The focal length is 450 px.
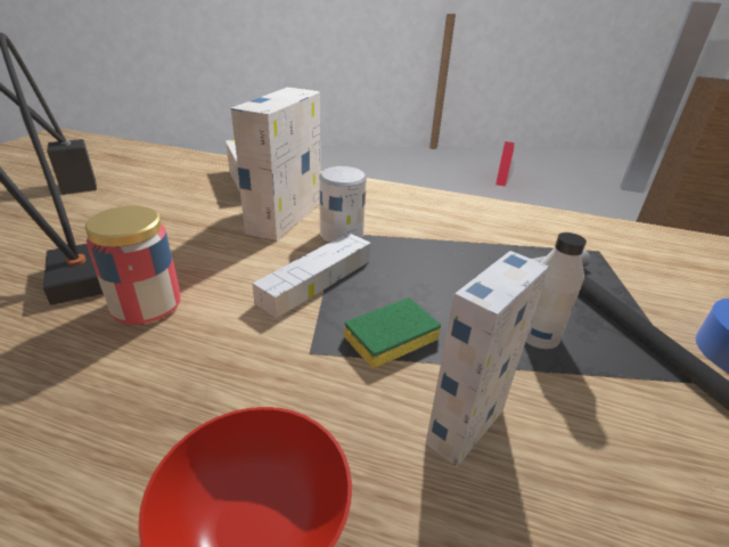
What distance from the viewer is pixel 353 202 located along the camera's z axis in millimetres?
693

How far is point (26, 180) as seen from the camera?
2.931 feet

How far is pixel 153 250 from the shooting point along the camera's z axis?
1.687ft

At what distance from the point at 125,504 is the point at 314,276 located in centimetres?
32.5

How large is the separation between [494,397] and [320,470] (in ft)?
0.552

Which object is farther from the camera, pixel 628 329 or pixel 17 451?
pixel 628 329

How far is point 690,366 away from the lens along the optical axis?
0.508 m

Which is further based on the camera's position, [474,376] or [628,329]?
[628,329]

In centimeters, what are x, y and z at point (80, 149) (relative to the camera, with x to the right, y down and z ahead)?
(-51.6, -22.4, 82.1)

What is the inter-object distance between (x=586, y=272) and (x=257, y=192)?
52.3 centimetres

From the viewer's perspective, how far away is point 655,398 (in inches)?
19.47

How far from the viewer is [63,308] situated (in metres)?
0.575

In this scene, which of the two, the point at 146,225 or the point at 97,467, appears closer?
the point at 97,467

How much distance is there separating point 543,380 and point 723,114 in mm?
2073

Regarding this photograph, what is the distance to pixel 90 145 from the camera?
3.536 feet

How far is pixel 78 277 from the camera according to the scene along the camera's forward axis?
58.2 cm

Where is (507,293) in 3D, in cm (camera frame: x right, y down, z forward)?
(10.6, 1.5, 33.7)

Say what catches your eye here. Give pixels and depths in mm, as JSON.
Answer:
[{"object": "box", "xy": [310, 275], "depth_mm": 600}, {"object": "sponge", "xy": [391, 332], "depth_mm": 528}, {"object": "can", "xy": [342, 202], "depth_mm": 688}, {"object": "jar", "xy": [133, 263], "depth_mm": 505}]
